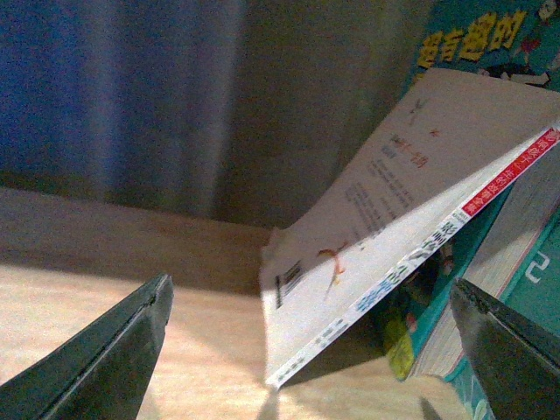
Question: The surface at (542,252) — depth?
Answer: about 19.2 centimetres

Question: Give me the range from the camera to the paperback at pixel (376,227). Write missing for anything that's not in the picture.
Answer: about 20.3 centimetres

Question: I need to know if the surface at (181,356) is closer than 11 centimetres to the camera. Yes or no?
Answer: no

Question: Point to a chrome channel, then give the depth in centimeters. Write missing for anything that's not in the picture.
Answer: missing

